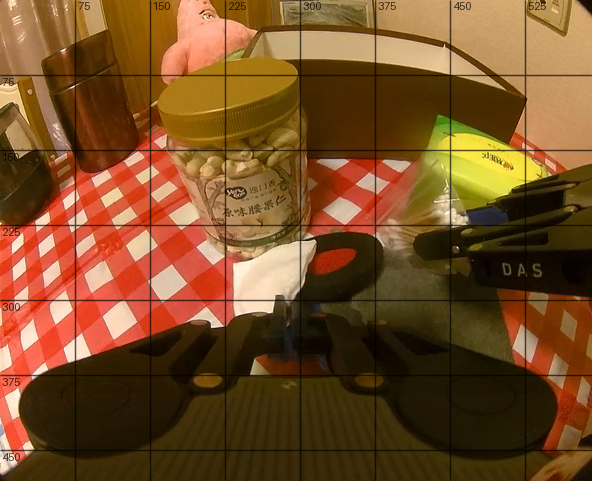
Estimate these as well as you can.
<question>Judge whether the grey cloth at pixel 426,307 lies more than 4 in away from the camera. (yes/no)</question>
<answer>yes</answer>
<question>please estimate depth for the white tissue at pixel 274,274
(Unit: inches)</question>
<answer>7.5</answer>
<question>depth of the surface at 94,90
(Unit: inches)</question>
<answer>9.9</answer>
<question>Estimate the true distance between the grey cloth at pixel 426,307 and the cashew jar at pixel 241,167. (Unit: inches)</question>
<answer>6.1</answer>
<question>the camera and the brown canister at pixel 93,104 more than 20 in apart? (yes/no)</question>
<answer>no</answer>
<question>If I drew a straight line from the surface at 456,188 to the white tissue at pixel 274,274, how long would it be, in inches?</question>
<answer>5.9</answer>
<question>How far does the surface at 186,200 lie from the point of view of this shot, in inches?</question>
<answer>10.8</answer>
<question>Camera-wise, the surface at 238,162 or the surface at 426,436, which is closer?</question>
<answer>surface at 426,436</answer>
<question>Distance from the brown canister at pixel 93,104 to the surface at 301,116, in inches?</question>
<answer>11.5</answer>
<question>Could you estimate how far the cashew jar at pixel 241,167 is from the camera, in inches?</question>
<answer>6.1</answer>
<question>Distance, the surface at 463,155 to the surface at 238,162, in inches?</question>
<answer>6.7</answer>
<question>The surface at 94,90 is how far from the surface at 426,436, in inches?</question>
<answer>16.4</answer>
